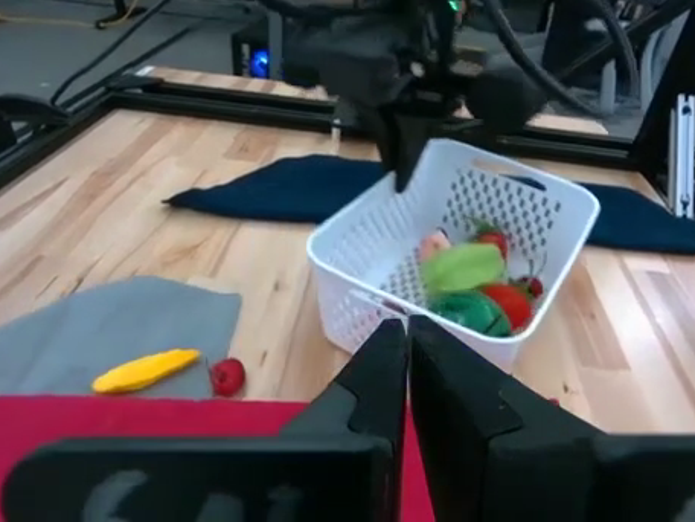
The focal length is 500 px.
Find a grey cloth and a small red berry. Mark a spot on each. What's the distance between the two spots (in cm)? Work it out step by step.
Grey cloth: at (93, 331), depth ~ 33.8 cm
Small red berry: at (224, 376), depth ~ 31.9 cm
Difference across the image ~ 9.9 cm
Depth difference = 33.8 - 31.9 = 1.9 cm
Total distance = sqrt(difference across the image**2 + depth difference**2) = sqrt(9.9**2 + 1.9**2) = 10.1 cm
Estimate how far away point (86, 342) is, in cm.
33.0
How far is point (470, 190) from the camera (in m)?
0.425
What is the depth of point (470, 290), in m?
0.349
